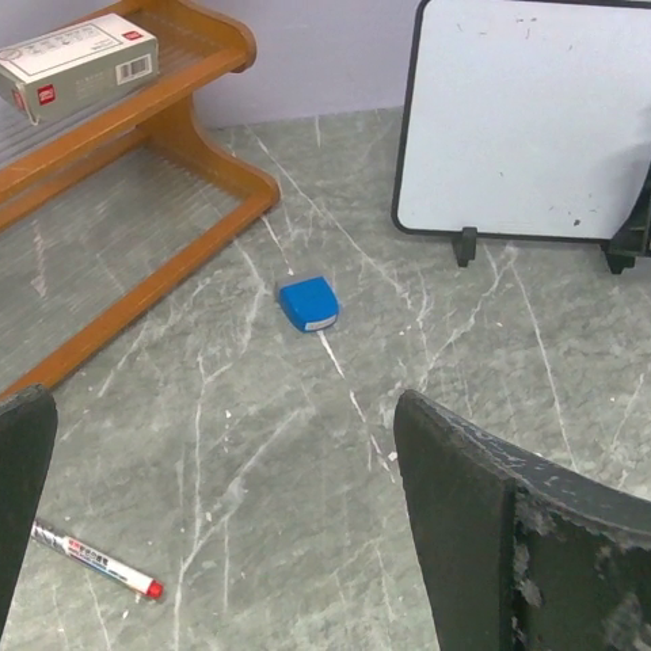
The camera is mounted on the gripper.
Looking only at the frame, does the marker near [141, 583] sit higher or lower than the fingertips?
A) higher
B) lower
B) lower
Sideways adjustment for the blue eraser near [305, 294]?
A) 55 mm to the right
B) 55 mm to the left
A) 55 mm to the right
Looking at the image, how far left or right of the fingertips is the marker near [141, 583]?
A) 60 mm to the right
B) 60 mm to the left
B) 60 mm to the left
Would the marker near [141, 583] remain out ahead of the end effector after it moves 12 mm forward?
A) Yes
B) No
A) Yes
